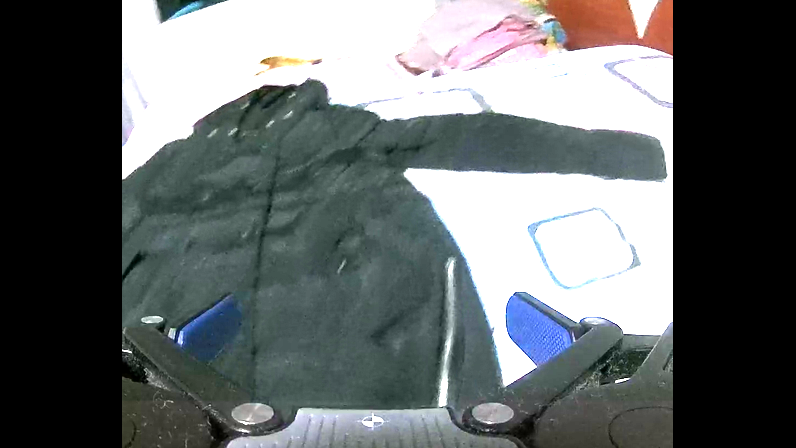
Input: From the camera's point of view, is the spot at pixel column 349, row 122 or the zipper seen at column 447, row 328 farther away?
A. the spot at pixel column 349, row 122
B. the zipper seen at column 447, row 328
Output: A. the spot at pixel column 349, row 122
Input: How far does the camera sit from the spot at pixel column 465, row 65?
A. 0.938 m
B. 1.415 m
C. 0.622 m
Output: B. 1.415 m
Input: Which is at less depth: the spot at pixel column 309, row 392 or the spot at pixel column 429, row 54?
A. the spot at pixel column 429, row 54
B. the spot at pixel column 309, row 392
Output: B. the spot at pixel column 309, row 392
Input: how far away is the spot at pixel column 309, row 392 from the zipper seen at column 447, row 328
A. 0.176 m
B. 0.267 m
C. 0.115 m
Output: C. 0.115 m
